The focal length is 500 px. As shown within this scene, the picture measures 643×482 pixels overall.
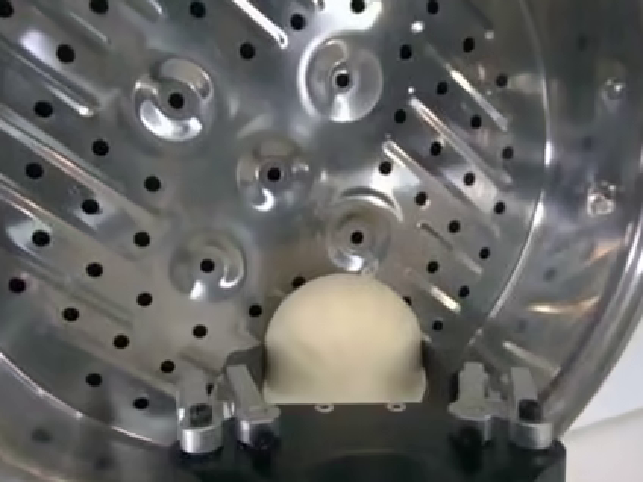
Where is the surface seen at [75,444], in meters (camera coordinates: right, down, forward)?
(-0.108, 0.089, 0.218)

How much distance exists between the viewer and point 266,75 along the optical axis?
0.212 m

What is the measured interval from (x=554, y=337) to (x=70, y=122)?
0.763 feet

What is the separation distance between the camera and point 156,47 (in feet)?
0.651

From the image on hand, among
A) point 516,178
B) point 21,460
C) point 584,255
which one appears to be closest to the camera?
point 21,460

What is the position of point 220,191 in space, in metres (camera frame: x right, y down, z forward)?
(-0.045, -0.022, 0.221)

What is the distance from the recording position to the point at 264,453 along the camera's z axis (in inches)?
5.73

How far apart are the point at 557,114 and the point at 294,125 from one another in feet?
0.411

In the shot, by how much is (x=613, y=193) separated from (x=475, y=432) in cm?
12.7

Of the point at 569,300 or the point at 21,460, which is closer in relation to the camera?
the point at 21,460

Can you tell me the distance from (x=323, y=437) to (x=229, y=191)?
115 mm

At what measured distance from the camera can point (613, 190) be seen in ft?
0.699

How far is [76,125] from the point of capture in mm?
200

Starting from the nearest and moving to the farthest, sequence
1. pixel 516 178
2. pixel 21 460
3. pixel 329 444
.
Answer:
pixel 329 444 < pixel 21 460 < pixel 516 178

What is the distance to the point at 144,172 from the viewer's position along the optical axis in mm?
211

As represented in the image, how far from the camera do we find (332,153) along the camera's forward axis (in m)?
0.228

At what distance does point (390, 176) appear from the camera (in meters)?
0.237

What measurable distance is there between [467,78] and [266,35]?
0.315 feet

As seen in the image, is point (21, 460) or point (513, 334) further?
point (513, 334)

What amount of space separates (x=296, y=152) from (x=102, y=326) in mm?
118

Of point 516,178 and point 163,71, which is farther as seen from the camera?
point 516,178

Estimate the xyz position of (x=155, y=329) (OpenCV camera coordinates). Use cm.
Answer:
(-7.7, 4.1, 23.2)

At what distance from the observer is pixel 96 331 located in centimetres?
22.6
